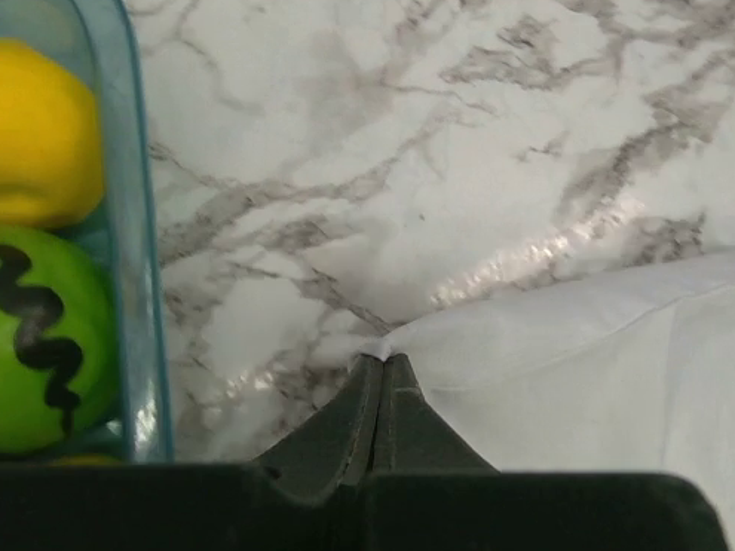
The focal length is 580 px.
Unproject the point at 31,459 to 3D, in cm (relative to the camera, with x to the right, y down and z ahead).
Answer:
(-12.1, 6.7, 21.5)

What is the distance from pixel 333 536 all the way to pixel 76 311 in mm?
179

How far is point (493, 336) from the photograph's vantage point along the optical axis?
27.5 centimetres

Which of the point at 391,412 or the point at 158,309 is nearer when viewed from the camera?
the point at 391,412

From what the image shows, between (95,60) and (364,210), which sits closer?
(95,60)

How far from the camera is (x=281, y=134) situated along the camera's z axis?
11.42 inches

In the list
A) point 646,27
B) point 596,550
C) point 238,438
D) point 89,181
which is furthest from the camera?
point 646,27

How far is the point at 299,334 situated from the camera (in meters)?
0.277

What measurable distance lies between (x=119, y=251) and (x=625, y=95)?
271 millimetres

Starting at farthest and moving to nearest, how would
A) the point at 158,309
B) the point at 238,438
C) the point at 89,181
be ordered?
the point at 238,438 > the point at 89,181 > the point at 158,309

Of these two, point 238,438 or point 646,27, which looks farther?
point 646,27

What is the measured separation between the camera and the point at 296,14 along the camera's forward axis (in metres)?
0.300

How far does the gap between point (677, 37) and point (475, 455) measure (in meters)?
0.335

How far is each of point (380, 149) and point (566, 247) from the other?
0.356 feet

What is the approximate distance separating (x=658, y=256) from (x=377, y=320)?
157mm

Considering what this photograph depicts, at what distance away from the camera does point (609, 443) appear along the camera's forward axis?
27.9 centimetres

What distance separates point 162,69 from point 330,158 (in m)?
0.090

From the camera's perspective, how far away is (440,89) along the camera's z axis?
0.303m

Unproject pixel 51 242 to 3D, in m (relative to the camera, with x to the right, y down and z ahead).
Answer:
(-0.111, -0.011, 0.213)

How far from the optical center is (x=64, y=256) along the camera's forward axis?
0.689 feet

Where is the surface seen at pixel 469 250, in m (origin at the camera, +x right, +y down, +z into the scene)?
(0.052, -0.013, 0.292)

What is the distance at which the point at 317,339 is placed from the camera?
10.91 inches

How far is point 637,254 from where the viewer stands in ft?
0.992
